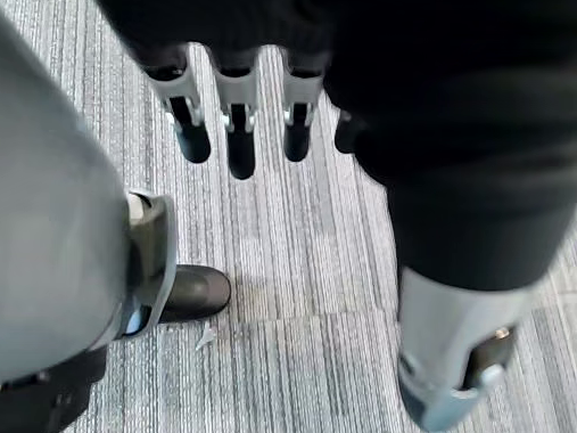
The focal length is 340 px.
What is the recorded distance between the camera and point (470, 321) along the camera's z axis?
0.230ft

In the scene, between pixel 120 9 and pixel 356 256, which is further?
pixel 356 256

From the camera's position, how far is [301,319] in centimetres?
44.3

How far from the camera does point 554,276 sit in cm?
56.9

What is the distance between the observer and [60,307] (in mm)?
103

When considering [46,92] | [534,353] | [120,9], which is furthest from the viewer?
[534,353]

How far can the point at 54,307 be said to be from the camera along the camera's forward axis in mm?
100

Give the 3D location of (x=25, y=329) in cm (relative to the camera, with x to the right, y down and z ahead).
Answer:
(-7.3, 3.1, 9.2)

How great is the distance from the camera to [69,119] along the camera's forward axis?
10.8 cm

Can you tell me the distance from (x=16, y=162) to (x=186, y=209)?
1.226 ft

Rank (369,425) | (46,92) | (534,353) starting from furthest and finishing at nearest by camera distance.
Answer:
1. (534,353)
2. (369,425)
3. (46,92)

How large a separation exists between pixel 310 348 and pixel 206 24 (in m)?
0.423

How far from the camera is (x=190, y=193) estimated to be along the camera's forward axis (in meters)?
0.458

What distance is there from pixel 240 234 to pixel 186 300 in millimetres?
120

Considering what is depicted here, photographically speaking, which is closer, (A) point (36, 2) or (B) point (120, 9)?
(B) point (120, 9)

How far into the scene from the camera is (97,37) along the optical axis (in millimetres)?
490

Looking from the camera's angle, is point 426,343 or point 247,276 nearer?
point 426,343

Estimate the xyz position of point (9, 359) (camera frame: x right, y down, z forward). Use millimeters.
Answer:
(-76, 39, 90)

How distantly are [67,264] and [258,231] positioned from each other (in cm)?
36.3

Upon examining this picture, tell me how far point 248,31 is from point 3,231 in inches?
2.88

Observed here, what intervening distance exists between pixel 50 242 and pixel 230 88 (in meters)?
0.077

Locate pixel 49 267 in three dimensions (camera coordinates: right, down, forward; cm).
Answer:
(-6.9, 1.5, 9.6)

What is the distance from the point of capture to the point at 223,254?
1.461ft
